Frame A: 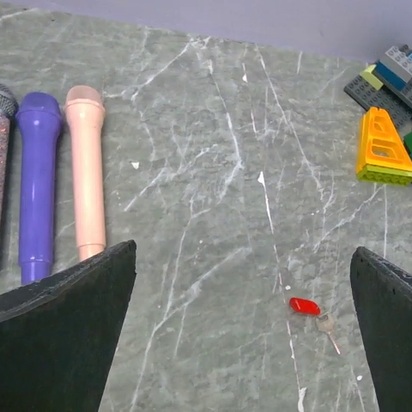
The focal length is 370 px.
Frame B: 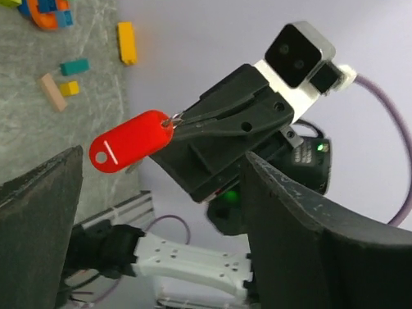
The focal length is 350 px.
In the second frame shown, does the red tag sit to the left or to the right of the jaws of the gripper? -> left
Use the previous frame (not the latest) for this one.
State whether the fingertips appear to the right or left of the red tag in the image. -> left
